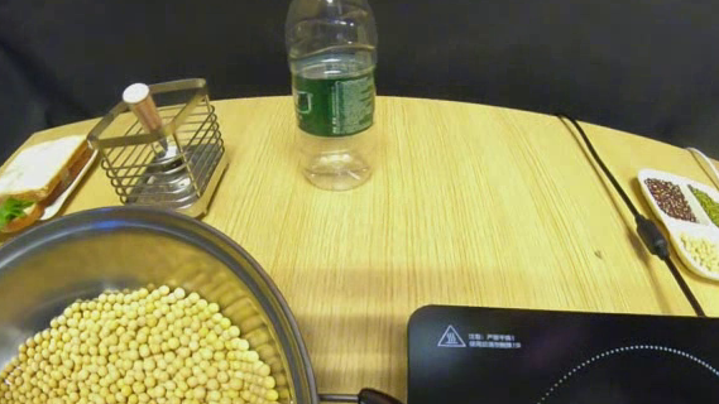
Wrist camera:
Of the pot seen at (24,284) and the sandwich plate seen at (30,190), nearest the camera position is the pot.
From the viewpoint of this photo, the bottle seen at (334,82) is 26.5 cm away.
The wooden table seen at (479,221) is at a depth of 30.3 cm.
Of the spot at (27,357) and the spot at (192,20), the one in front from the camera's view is the spot at (27,357).
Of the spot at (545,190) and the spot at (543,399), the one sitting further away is the spot at (545,190).
